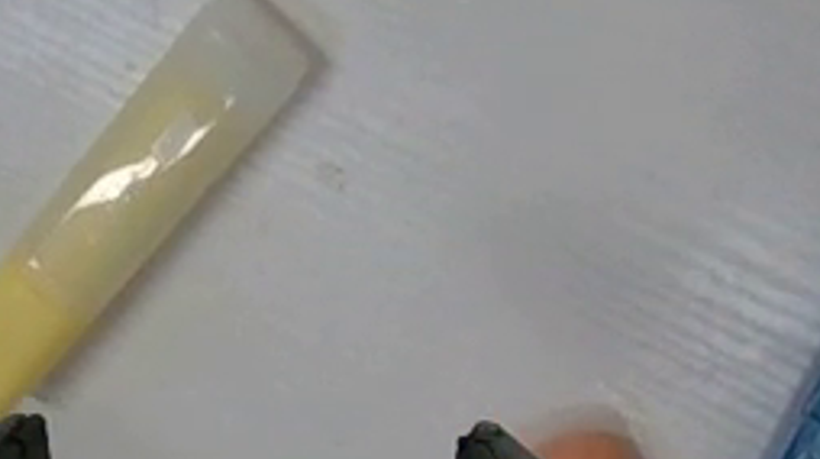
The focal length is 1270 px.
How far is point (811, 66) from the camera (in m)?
0.211
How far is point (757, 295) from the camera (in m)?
0.230
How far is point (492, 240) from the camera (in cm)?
24.5
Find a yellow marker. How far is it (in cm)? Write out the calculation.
Location: (243, 59)
Edges: (74, 165), (162, 242)
Span in the image = √((162 − 74)² + (242 − 165)²) = 117 px
Actual span ≈ 2.4 cm
Distance from the camera = focal length × actual span ÷ span in the image = 1270 × 2.4 ÷ 117 = 26.1 cm
